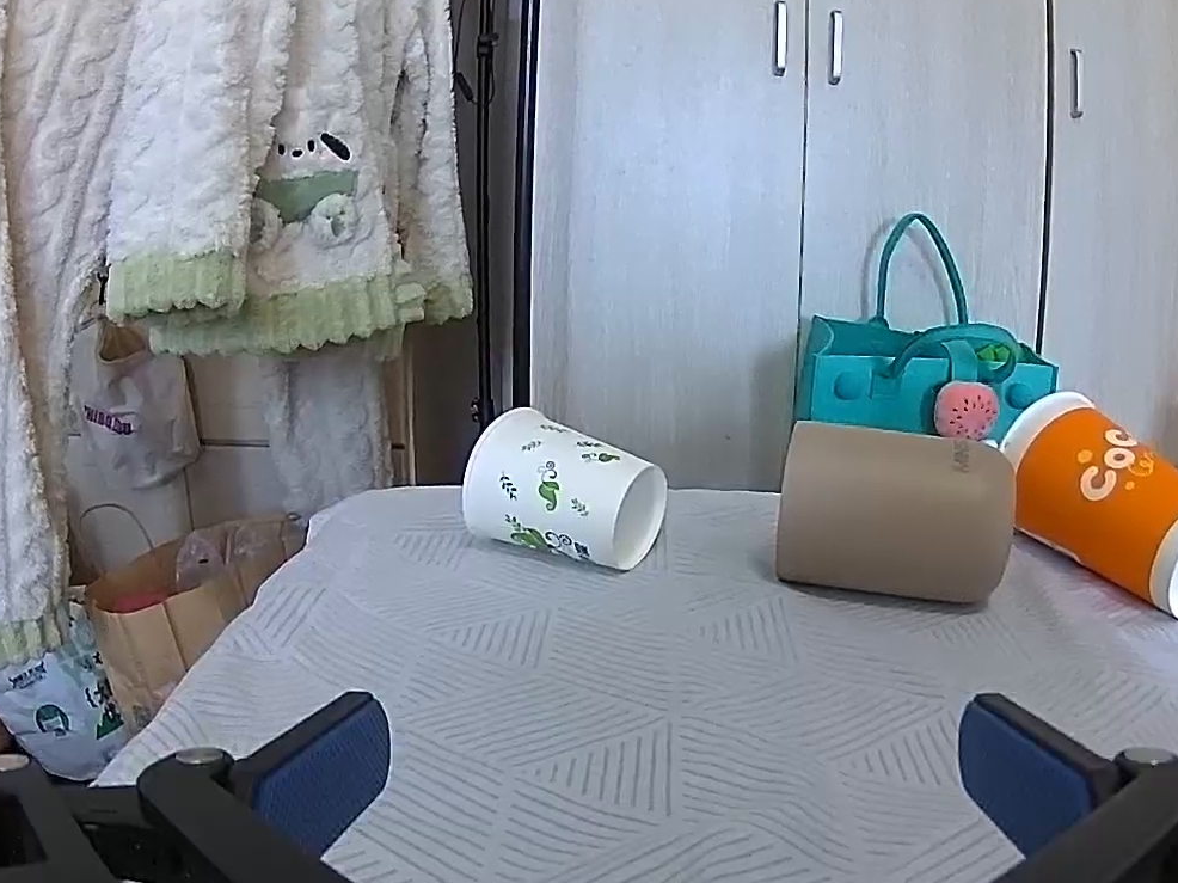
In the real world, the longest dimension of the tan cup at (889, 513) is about 104 millimeters.
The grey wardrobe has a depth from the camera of 1007 millimeters.
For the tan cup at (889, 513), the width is 72 millimeters.
